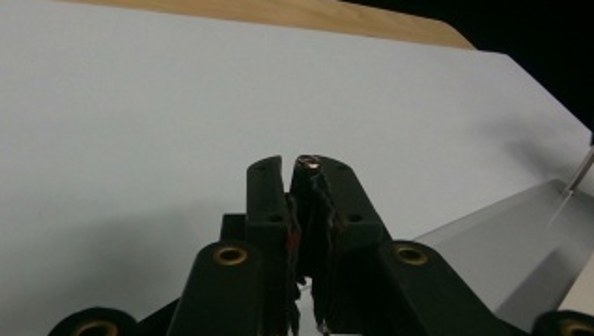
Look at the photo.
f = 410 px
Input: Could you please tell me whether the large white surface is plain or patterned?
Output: Plain, with no pattern
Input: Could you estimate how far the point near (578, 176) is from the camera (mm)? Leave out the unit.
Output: 342
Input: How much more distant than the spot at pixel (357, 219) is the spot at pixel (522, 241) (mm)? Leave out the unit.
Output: 174
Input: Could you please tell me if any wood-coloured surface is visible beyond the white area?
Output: Yes, a strip of light wood-coloured surface is visible along the top.
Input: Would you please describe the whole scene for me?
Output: A dark gripper with brass-coloured rings at its joints reaches in from the bottom of the view, over a large, plain white surface. A strip of light wood shows along the top edge, and the area beyond it at the upper right is black. On the right there is a greyish, see-through-looking flat area and part of a thin, light-coloured rod.
